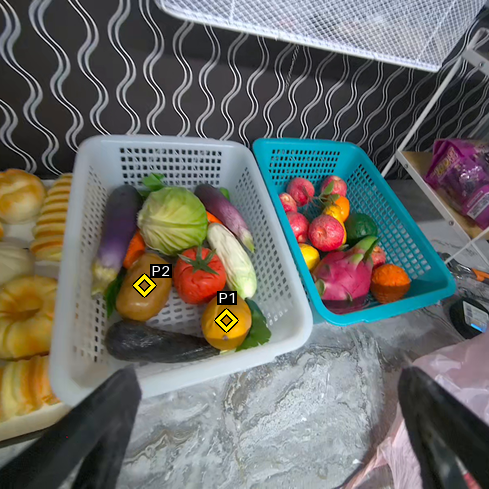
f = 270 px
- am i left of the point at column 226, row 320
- No.
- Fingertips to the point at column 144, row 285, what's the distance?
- About 0.298 meters from the point at column 144, row 285.
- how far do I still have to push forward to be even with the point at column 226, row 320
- Around 0.189 meters forward.
